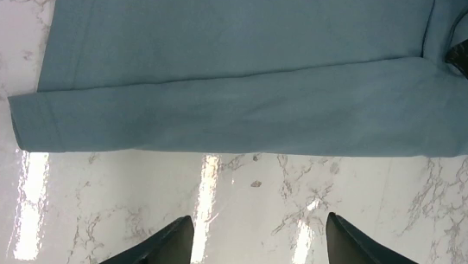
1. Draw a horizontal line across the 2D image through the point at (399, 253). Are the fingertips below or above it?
Above
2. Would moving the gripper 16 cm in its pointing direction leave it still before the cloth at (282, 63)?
Yes
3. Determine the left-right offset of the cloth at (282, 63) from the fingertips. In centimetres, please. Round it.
2 right
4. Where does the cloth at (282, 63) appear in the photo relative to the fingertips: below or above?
Above
